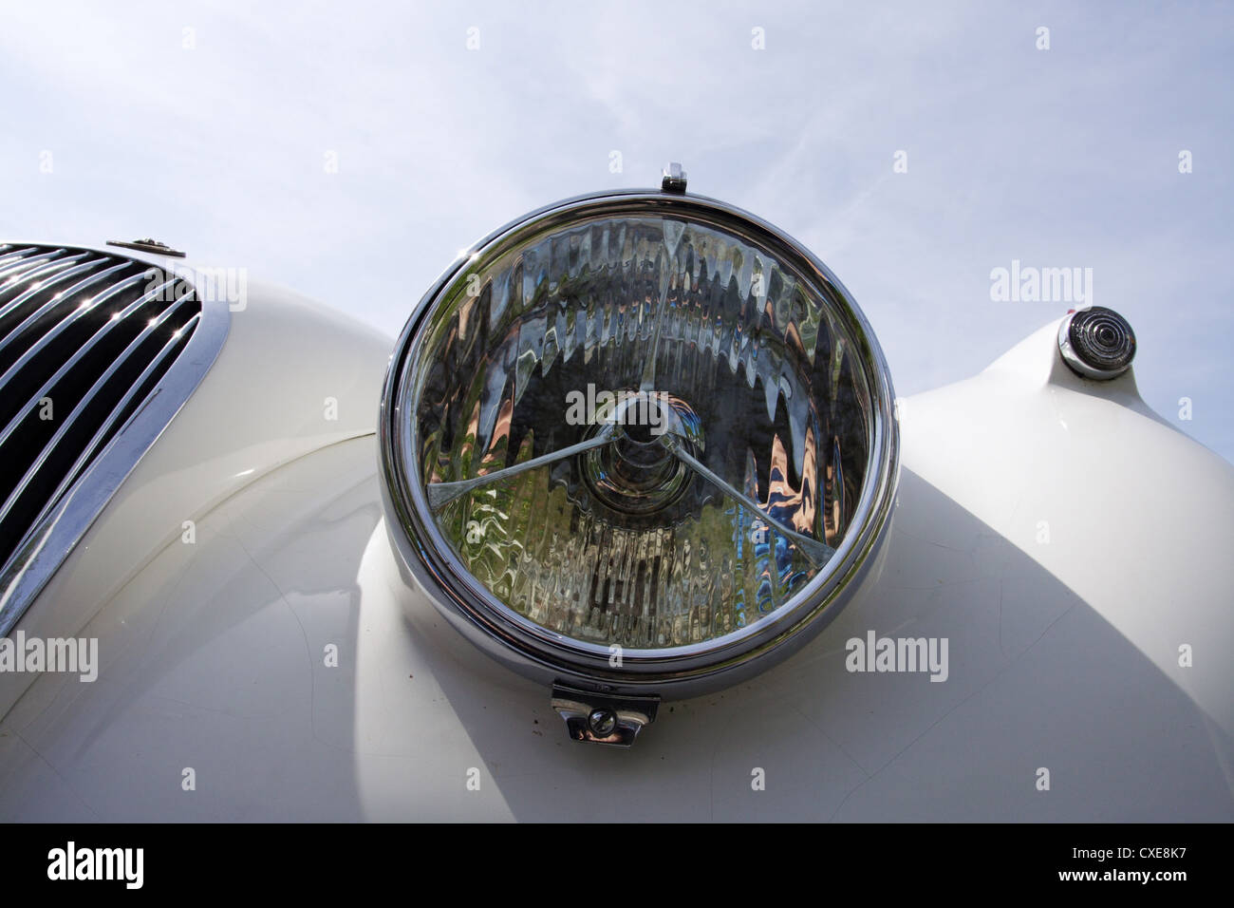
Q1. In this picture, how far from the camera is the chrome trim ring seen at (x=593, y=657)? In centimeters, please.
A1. 47.4 centimeters.

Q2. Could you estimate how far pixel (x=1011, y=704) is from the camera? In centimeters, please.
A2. 49.6 centimeters.

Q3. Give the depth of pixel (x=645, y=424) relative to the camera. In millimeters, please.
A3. 536 millimeters.

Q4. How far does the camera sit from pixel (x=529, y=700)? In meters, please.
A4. 0.504 meters.

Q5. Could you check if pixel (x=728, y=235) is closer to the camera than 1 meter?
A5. Yes.

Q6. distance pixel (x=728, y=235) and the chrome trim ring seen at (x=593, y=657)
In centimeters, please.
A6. 19.0 centimeters.

